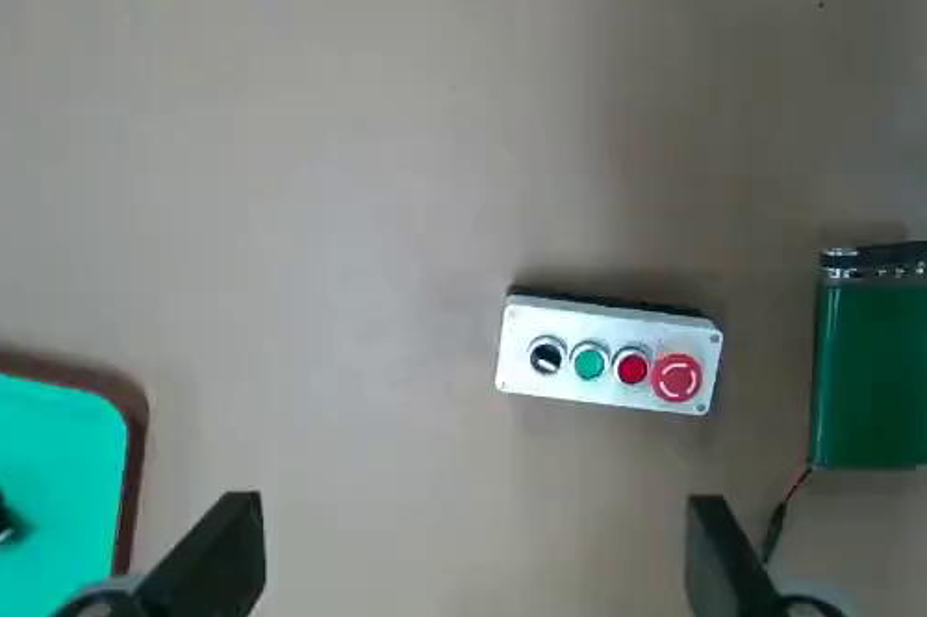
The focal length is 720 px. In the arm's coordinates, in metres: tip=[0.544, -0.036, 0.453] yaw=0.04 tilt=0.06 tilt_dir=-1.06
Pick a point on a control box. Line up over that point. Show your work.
Control box: pixel (571, 351)
Going straight down, the gripper lands at: (503, 236)
Offset right in the picture ~ 0.053 m
Offset up in the picture ~ -0.081 m
Picture right, in the arm's axes = (cos(yaw), sin(yaw)) = (cos(0.04), sin(0.04)) = (0.999, 0.040)
Picture up, in the arm's axes = (-sin(yaw), cos(yaw)) = (-0.040, 0.999)
Move = offset right * picture right + offset up * picture up = 0.053 * (0.999, 0.040) + (-0.081) * (-0.040, 0.999) = (0.056, -0.079) m
Target = tip + move = (0.544, -0.036) + (0.056, -0.079) = (0.600, -0.115) m
Distance to move = sqrt(0.056**2 + (-0.079)**2) = 0.097 m
Lined up already (within 0.02 m)? 0.097 >= 0.02, so no
